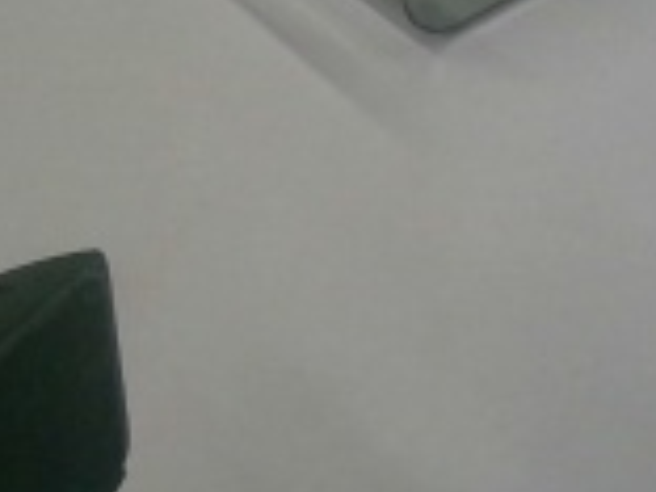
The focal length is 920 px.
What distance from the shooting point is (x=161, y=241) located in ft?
0.676

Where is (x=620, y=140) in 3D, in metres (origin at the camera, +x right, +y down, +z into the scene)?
(0.068, -0.024, 0.205)

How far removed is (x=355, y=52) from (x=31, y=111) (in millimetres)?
82

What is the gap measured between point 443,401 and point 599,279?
42mm

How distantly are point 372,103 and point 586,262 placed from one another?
71 mm

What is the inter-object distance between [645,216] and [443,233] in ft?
0.144

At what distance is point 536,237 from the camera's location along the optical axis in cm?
19.1

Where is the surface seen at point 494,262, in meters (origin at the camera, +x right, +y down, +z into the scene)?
(0.035, 0.004, 0.188)

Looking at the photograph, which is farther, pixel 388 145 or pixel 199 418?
pixel 388 145

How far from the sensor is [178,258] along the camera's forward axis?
20.2cm

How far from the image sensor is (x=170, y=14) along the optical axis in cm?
26.0

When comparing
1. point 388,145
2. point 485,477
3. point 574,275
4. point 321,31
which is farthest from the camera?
point 321,31

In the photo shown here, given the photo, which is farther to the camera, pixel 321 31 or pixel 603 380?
pixel 321 31

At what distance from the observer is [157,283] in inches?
7.82

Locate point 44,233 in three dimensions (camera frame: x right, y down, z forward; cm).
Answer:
(-6.2, -0.3, 21.3)

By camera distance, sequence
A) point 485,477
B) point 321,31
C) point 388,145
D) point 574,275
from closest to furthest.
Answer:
point 485,477
point 574,275
point 388,145
point 321,31

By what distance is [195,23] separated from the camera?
0.841 ft

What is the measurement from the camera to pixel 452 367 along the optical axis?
174 mm

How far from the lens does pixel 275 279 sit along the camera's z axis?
195 mm

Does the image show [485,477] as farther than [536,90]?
No

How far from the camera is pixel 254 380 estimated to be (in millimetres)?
180

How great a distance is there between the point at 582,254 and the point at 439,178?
38 mm
